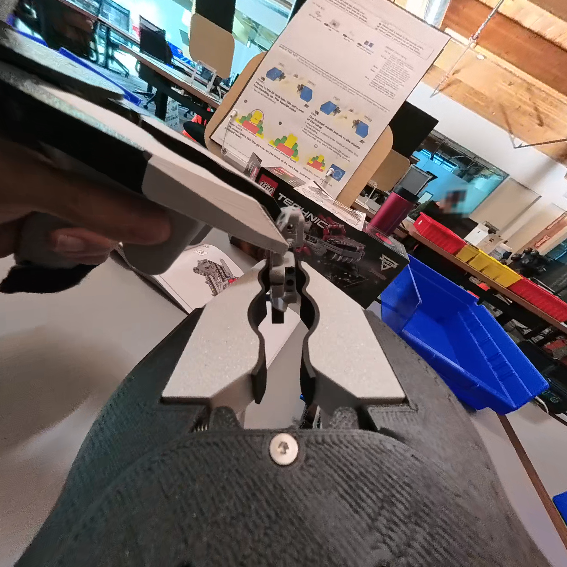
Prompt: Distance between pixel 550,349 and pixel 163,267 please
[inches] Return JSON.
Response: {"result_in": 243.1}

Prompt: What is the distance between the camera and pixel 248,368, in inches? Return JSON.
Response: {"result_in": 2.8}

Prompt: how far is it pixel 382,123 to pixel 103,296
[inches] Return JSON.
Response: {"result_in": 21.2}

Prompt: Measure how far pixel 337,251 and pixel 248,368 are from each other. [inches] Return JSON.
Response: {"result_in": 12.8}

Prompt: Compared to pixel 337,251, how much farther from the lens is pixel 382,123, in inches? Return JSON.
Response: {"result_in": 3.4}

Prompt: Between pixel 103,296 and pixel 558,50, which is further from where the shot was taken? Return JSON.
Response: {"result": "pixel 558,50"}

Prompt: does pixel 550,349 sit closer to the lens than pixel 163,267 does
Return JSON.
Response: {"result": false}

